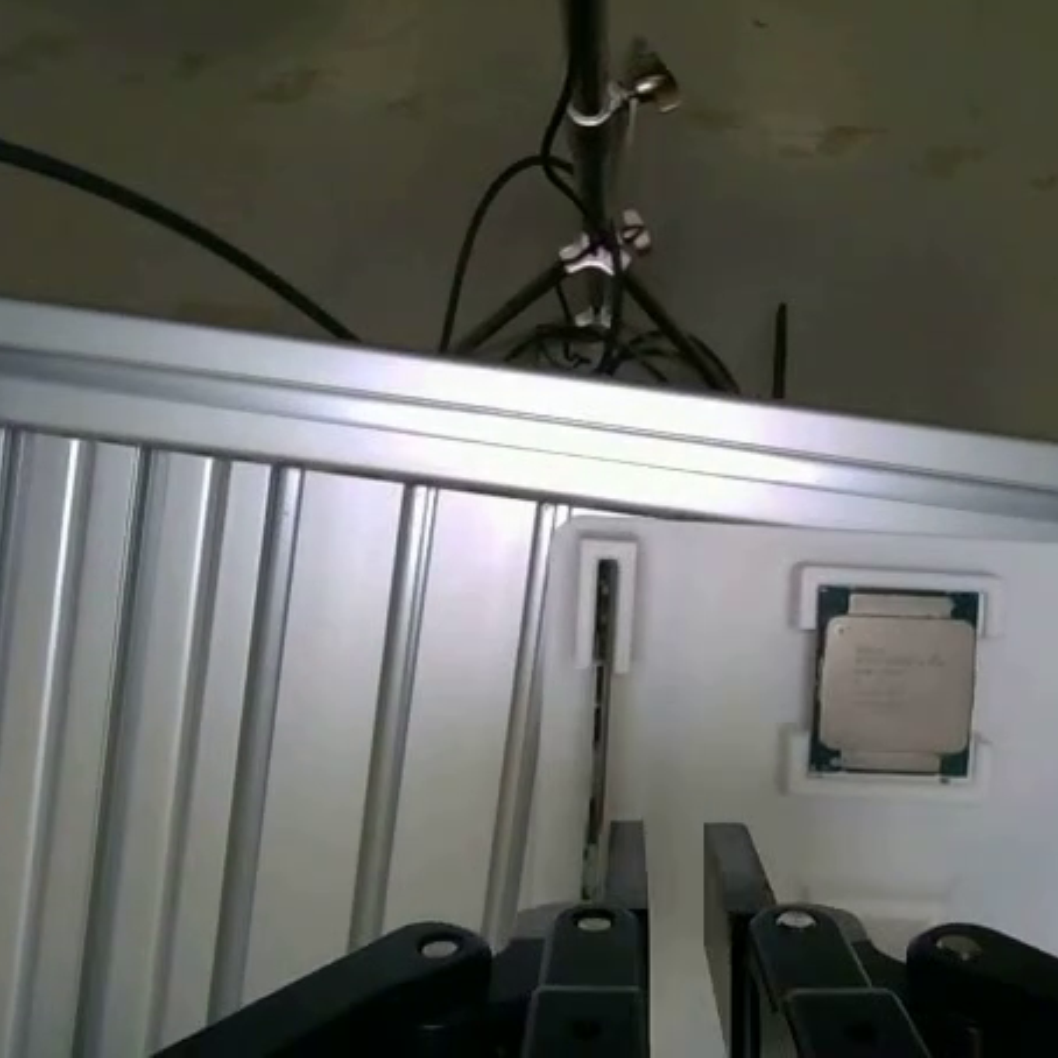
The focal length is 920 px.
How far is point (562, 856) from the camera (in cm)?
26.5
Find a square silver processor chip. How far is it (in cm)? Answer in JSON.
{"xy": [898, 674], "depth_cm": 24.9}
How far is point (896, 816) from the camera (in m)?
0.26
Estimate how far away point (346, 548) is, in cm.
26.9
